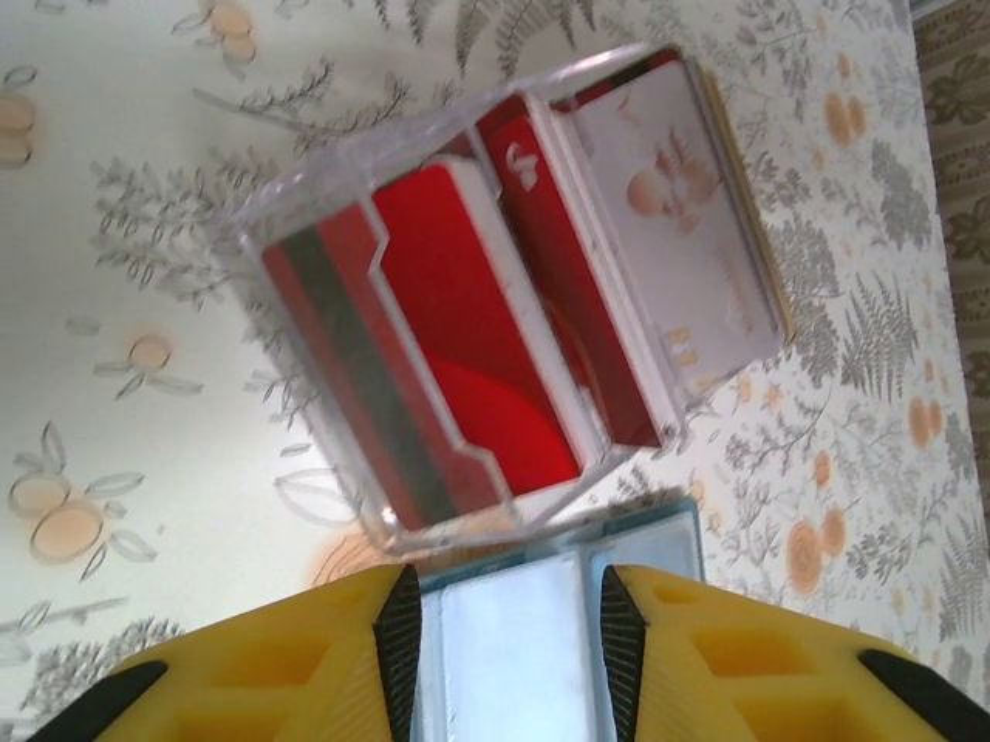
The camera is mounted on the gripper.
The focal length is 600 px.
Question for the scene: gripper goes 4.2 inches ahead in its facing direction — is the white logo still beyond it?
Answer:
no
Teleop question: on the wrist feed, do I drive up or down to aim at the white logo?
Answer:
up
